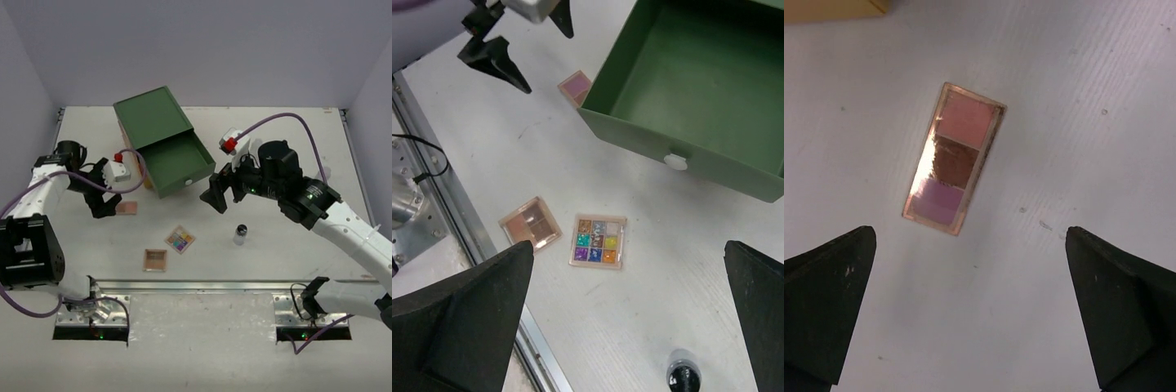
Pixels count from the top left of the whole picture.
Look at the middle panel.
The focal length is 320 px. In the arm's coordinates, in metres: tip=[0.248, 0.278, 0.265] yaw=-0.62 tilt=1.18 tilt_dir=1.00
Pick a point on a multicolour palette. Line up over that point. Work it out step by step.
Multicolour palette: pixel (599, 241)
Going straight down, the gripper lands at: (654, 288)
Gap right in the picture ≈ -0.072 m
Gap up in the picture ≈ 0.063 m
Picture right, in the arm's axes = (cos(yaw), sin(yaw)) = (cos(-0.62), sin(-0.62)) = (0.814, -0.581)
Picture up, in the arm's axes = (-sin(yaw), cos(yaw)) = (0.581, 0.814)
Move = gap right * picture right + gap up * picture up = -0.072 * (0.814, -0.581) + 0.063 * (0.581, 0.814) = (-0.022, 0.093) m
New position = tip + move = (0.248, 0.278) + (-0.022, 0.093) = (0.226, 0.371) m
Distance to move = sqrt((-0.022)^2 + 0.093^2) = 0.096 m
Lined up already (within 0.02 m)? 0.096 >= 0.02, so no
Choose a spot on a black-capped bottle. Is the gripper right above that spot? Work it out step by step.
Black-capped bottle: pixel (682, 375)
Going straight down, the gripper lands at: (654, 288)
Gap right in the picture ≈ 0.027 m
Gap up in the picture ≈ -0.085 m
Picture right, in the arm's axes = (cos(yaw), sin(yaw)) = (cos(-0.62), sin(-0.62)) = (0.814, -0.581)
Picture up, in the arm's axes = (-sin(yaw), cos(yaw)) = (0.581, 0.814)
Move = gap right * picture right + gap up * picture up = 0.027 * (0.814, -0.581) + (-0.085) * (0.581, 0.814) = (-0.027, -0.085) m
New position = tip + move = (0.248, 0.278) + (-0.027, -0.085) = (0.221, 0.193) m
Distance to move = sqrt((-0.027)^2 + (-0.085)^2) = 0.089 m
Lined up (within 0.02 m)? 0.089 >= 0.02, so no
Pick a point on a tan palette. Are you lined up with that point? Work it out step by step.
Tan palette: pixel (531, 224)
Going straight down, the gripper lands at: (654, 288)
Gap right in the picture ≈ -0.170 m
Gap up in the picture ≈ 0.090 m
Picture right, in the arm's axes = (cos(yaw), sin(yaw)) = (cos(-0.62), sin(-0.62)) = (0.814, -0.581)
Picture up, in the arm's axes = (-sin(yaw), cos(yaw)) = (0.581, 0.814)
Move = gap right * picture right + gap up * picture up = -0.170 * (0.814, -0.581) + 0.090 * (0.581, 0.814) = (-0.086, 0.172) m
New position = tip + move = (0.248, 0.278) + (-0.086, 0.172) = (0.162, 0.450) m
Distance to move = sqrt((-0.086)^2 + 0.172^2) = 0.192 m
Lined up (within 0.02 m)? 0.192 >= 0.02, so no
